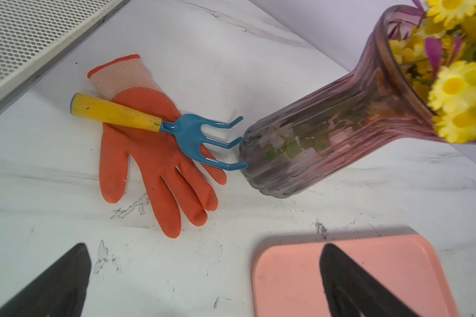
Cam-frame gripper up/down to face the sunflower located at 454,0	up
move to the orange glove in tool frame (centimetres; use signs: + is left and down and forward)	(+11, -1, +23)
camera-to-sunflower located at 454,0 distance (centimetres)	12
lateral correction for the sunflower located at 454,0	right
